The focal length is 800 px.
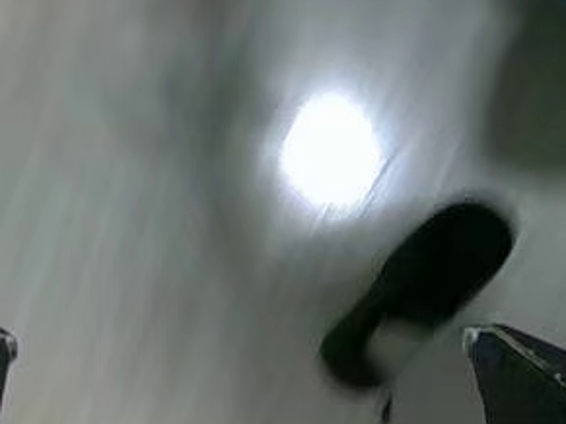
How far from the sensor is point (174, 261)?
0.660 meters

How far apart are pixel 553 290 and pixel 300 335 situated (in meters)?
0.204

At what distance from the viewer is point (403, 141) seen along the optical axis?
2.113 feet

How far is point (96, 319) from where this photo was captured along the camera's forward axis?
66.9 cm

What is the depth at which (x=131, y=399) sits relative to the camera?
2.240ft

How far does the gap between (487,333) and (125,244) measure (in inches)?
22.17

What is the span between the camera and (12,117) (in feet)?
2.134

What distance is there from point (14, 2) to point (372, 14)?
0.961 feet

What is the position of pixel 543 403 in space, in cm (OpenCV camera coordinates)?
(3.1, 2.3, 9.8)

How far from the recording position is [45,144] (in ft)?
2.138

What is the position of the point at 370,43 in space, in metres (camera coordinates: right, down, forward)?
(0.067, -0.133, 0.636)

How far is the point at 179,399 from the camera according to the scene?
68.3 centimetres

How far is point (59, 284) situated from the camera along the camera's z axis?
66.5cm

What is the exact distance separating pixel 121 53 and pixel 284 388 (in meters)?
0.310

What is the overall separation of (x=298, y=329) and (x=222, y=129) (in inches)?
6.97

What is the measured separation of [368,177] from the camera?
647mm

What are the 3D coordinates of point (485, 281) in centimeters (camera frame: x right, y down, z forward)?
(15.3, 5.3, 63.3)

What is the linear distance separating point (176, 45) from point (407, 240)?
0.797 feet
